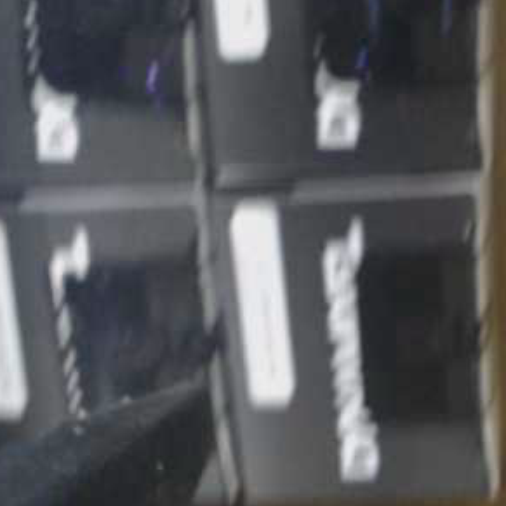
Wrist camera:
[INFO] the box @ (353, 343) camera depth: 20cm
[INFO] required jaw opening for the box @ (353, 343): 5cm
